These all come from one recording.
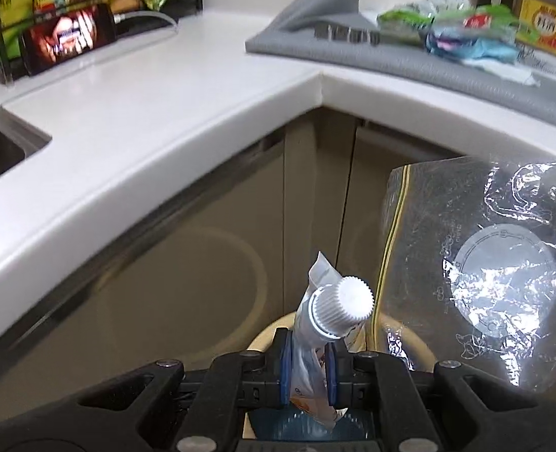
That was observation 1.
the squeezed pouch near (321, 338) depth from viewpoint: 4 in.
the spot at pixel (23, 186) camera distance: 9 in.
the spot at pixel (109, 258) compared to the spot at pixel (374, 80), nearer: The spot at pixel (109, 258).
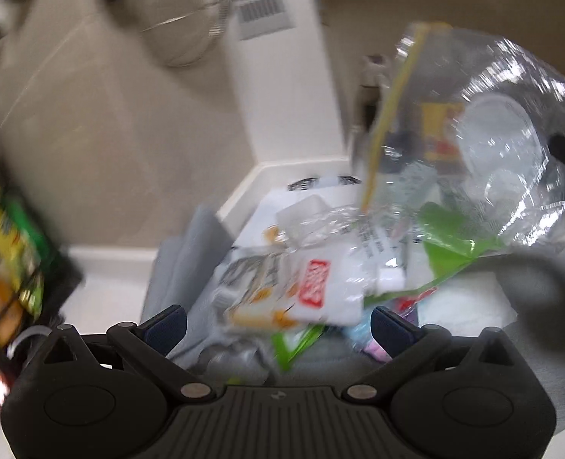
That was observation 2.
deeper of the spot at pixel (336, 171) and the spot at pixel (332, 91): The spot at pixel (336, 171).
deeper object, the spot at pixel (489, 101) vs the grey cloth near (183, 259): The grey cloth near (183, 259).
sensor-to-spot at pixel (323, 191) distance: 16 in.
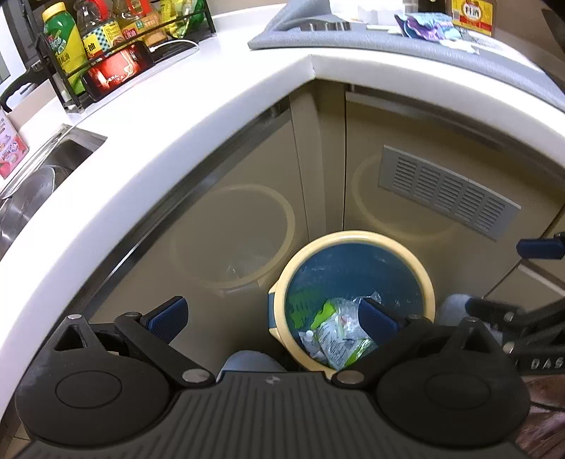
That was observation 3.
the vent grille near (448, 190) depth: 13 in.
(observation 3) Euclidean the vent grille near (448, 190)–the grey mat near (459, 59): 7 in.
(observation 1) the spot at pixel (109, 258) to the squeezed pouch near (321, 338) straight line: 7 in.
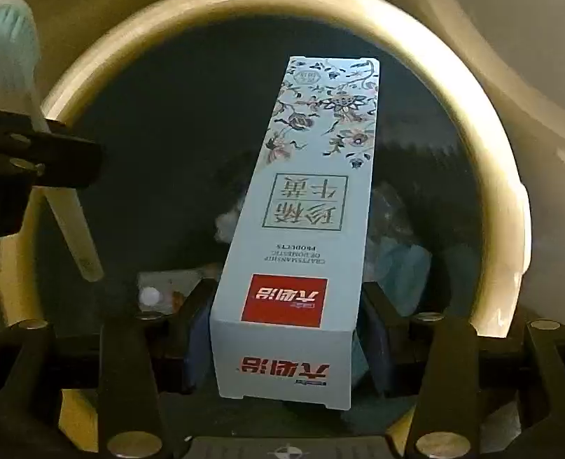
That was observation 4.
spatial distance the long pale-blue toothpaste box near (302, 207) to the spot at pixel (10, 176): 3 in.
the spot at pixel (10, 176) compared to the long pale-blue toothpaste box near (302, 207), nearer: The spot at pixel (10, 176).
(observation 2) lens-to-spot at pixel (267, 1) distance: 12 in.
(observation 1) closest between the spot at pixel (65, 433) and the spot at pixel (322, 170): The spot at pixel (65, 433).
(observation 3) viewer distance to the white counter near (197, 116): 8 in.
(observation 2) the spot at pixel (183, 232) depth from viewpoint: 11 in.
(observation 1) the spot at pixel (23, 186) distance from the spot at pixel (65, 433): 9 in.
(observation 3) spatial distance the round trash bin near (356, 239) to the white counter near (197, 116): 15 in.
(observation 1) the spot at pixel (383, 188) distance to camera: 16 in.
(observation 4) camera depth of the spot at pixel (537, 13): 6 in.
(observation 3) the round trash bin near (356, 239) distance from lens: 19 in.
